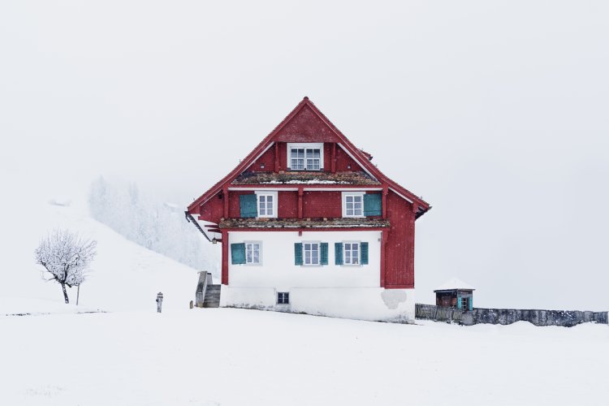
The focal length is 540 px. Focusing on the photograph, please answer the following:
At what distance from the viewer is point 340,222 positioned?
30938 mm

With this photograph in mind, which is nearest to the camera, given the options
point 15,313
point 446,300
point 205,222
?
point 15,313

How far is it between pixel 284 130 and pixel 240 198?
15.3 ft

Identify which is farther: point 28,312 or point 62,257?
point 62,257

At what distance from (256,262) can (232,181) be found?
15.8 feet

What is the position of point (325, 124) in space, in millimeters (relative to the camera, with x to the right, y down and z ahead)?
(1199, -4536, 31375)

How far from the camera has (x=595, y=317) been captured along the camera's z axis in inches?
1358

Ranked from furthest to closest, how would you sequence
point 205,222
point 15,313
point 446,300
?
point 446,300
point 205,222
point 15,313

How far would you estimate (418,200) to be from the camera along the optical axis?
31750 mm

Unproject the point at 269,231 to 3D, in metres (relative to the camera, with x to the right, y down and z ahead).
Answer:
(-2.01, 1.59, 30.78)

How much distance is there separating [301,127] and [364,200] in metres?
5.63

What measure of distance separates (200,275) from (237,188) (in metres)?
7.08

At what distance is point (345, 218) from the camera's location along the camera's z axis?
3148 cm

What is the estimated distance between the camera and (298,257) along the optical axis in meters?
30.9

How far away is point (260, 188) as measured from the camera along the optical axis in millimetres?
30922

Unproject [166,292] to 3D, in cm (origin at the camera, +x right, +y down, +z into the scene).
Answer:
(-1809, 1180, 7125)

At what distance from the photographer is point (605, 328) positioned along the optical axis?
33438 mm

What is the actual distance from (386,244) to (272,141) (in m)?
8.95

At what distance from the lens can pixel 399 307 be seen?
3108 cm

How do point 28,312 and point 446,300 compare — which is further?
point 446,300

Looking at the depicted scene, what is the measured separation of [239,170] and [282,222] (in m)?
3.84

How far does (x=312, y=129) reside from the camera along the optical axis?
3142 cm

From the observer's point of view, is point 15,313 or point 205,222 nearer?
point 15,313
